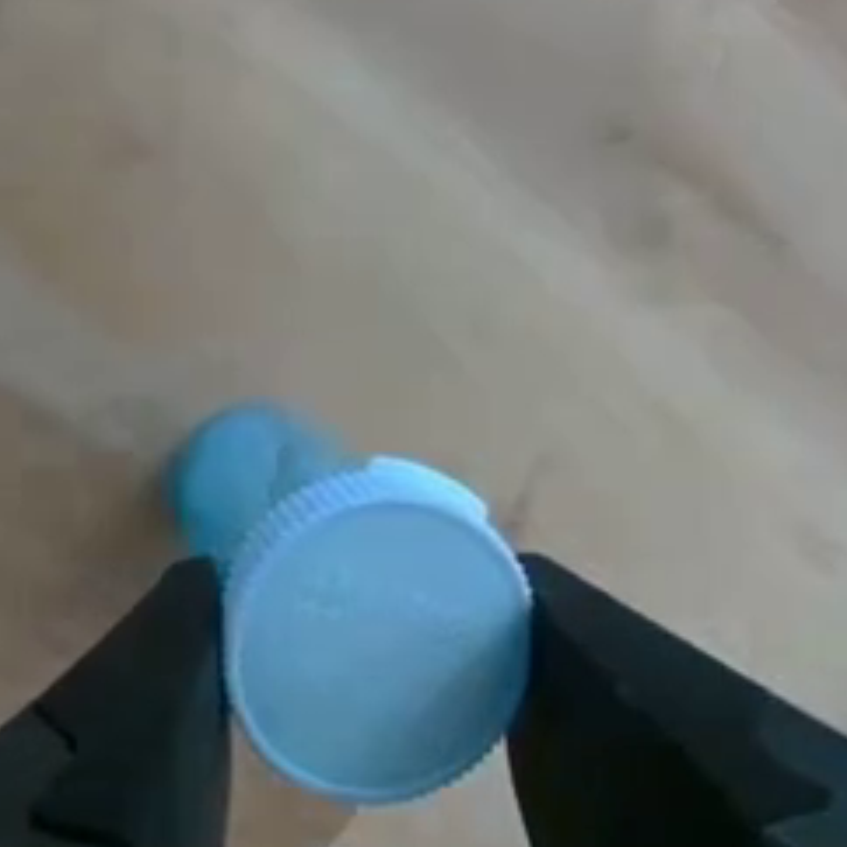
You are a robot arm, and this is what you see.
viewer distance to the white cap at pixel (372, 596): 8.8 cm
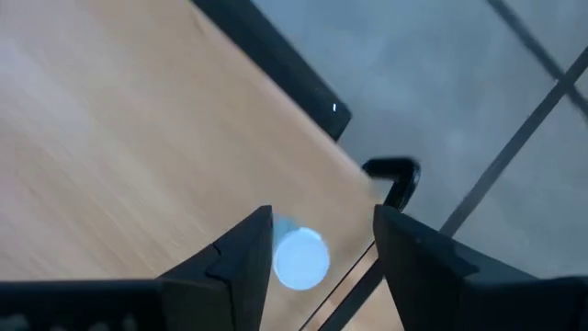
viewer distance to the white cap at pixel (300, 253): 13.6 cm
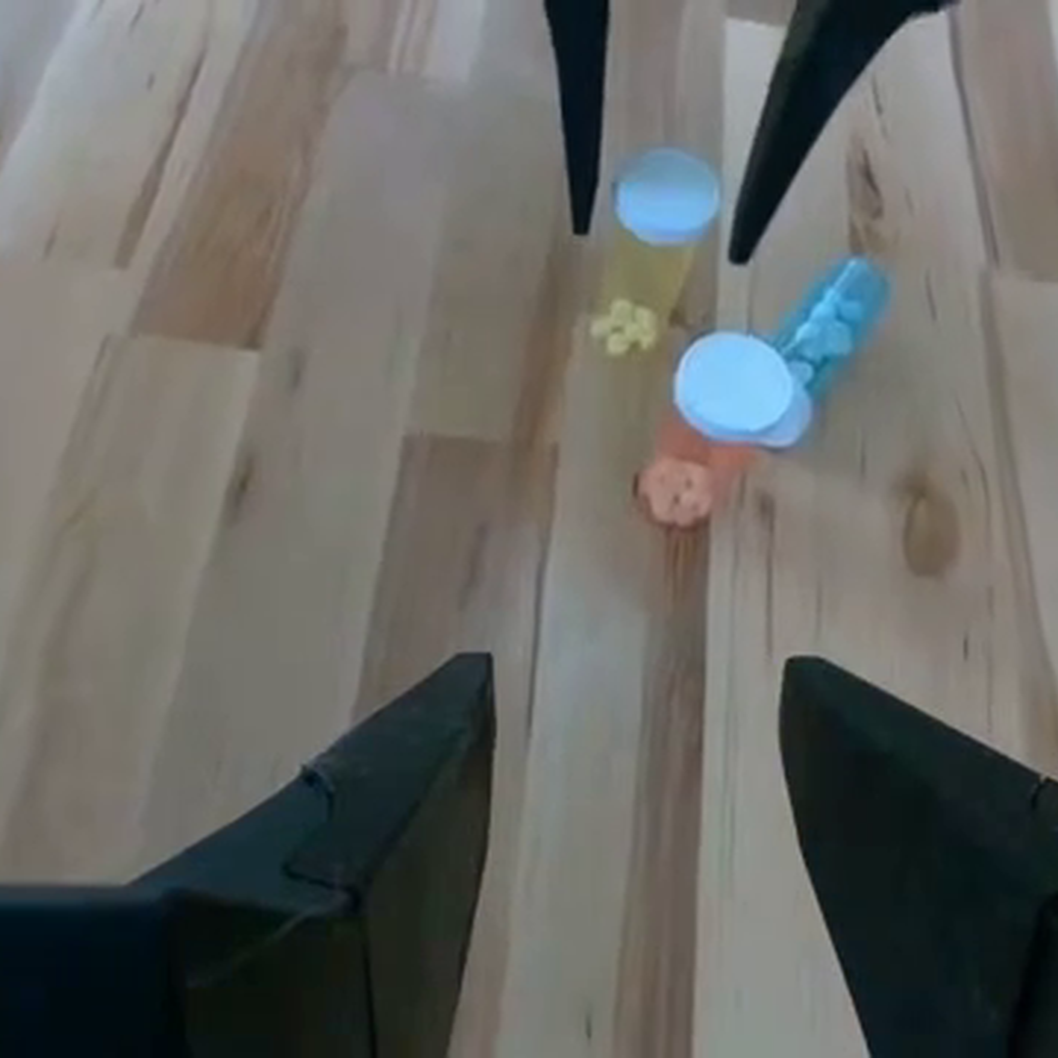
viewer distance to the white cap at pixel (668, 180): 23.5 cm
